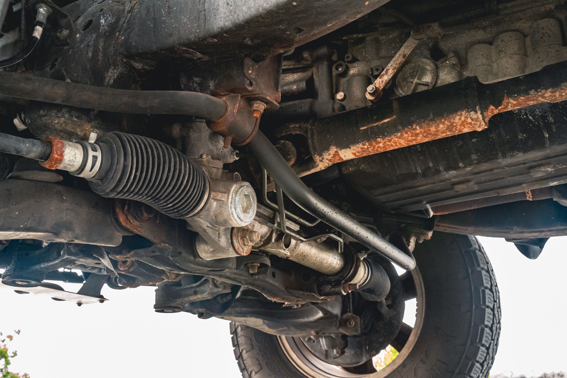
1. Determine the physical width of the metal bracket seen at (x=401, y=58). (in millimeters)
24
